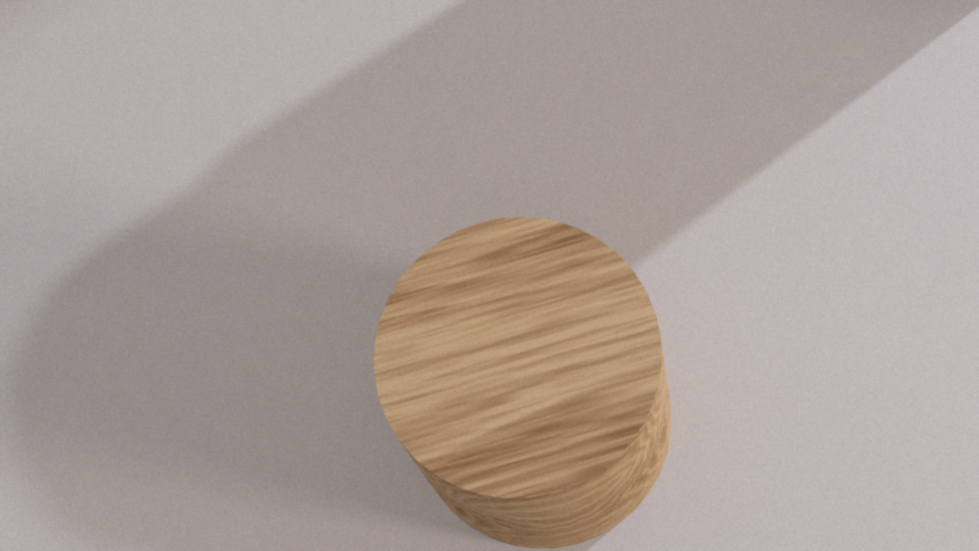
Please tell me the depth of the cylinder at (527, 380) as seen from the camera.
Answer: around 397 millimeters
I want to know how far pixel (593, 327) is from the camera.
Answer: around 399 millimeters
Which of pixel (429, 137) and pixel (430, 464) is at the front, depth-wise?
Answer: pixel (430, 464)
Depth of pixel (237, 131) from the viewer?
Answer: around 475 millimeters
whether pixel (212, 207) is farther from the viewer than pixel (622, 458)
Answer yes or no.
Answer: yes
Estimate how far from the lens pixel (427, 409) is.
Answer: around 398 millimeters
How far apart, point to point, are the cylinder at (527, 380) and pixel (430, 464)?
Answer: around 22 millimeters
